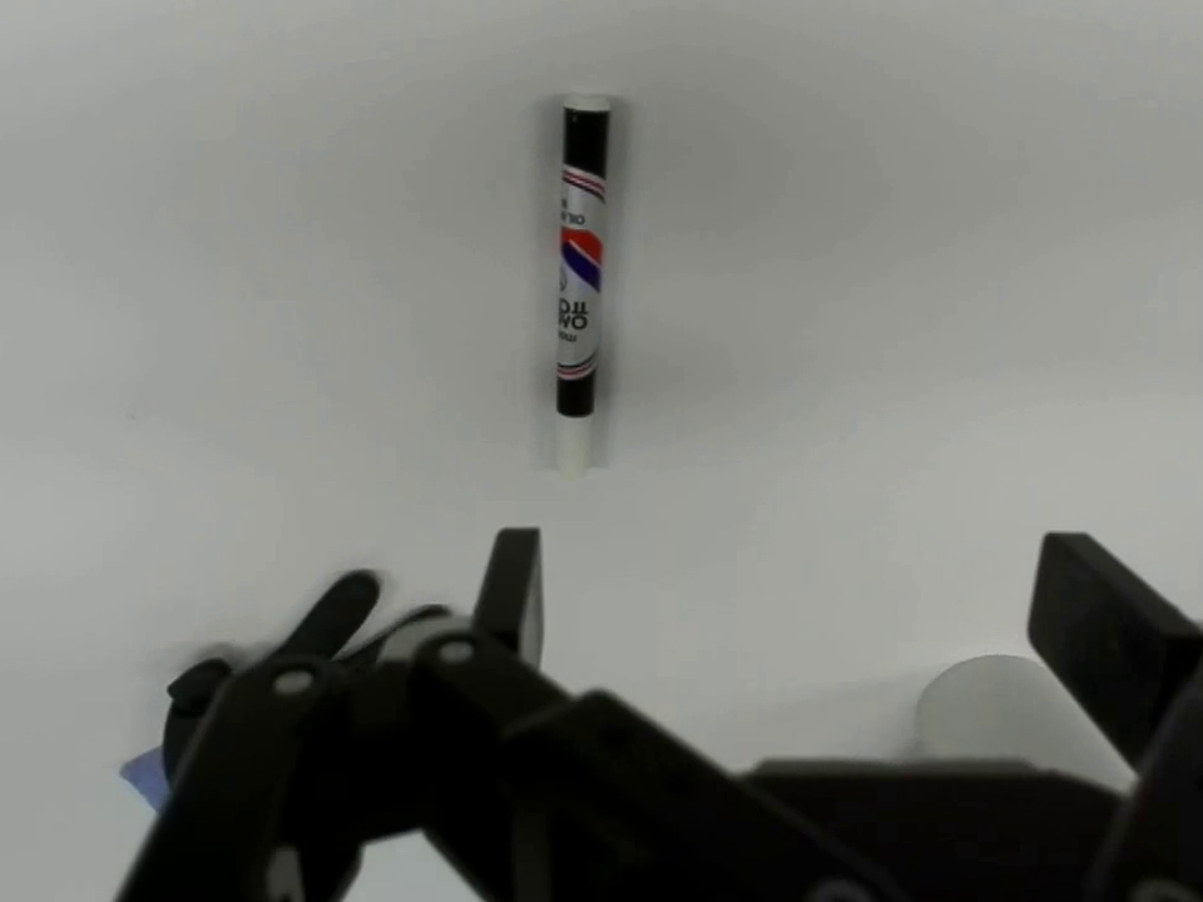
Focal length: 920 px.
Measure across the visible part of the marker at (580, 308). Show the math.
Real size ≈ 15.3 cm
Edge pixels: (575, 478), (587, 96)
Size in pixels = √((587 − 575)² + (478 − 96)²) = 382 px
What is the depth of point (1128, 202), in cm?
34.2
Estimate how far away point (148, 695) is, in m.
0.45
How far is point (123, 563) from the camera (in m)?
0.41
